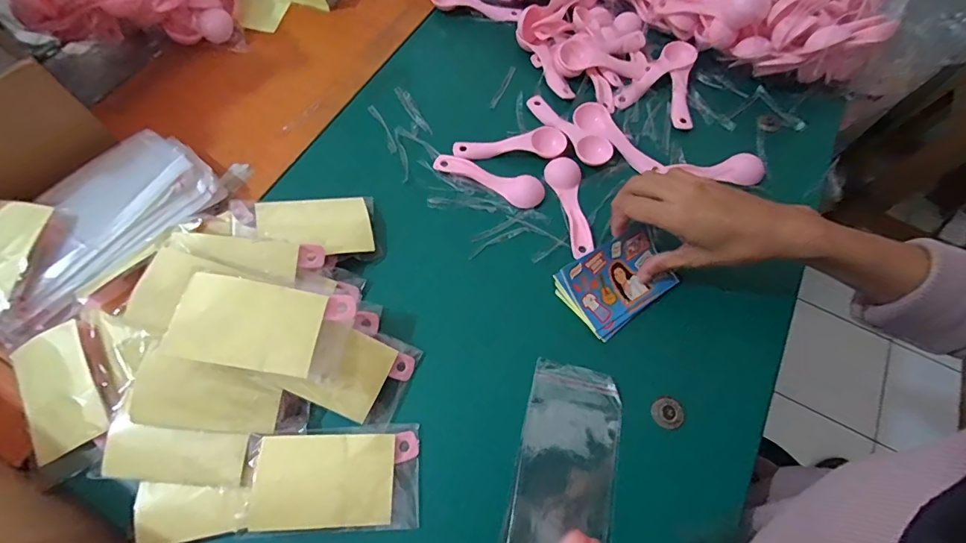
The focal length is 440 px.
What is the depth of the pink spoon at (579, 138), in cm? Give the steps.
Edge pixels: (526, 104), (610, 159)
Real size across the view ≈ 10.5 cm
Apparent size = √((610 - 526)² + (159 - 104)²) = 100 px
Depth = focal length · real size / apparent size = 440 · 10.5 / 100 = 46.2 cm
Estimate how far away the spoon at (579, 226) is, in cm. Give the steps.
Edge pixels: (556, 158), (591, 251)
Real size across the view ≈ 9.6 cm
Apparent size = √((591 - 556)² + (251 - 158)²) = 99 px
Depth = focal length · real size / apparent size = 440 · 9.6 / 99 = 42.7 cm
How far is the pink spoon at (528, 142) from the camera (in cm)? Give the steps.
Edge pixels: (454, 143), (568, 142)
Real size across the view ≈ 11.7 cm
Apparent size = √((568 - 454)² + (143 - 142)²) = 114 px
Depth = focal length · real size / apparent size = 440 · 11.7 / 114 = 45.2 cm
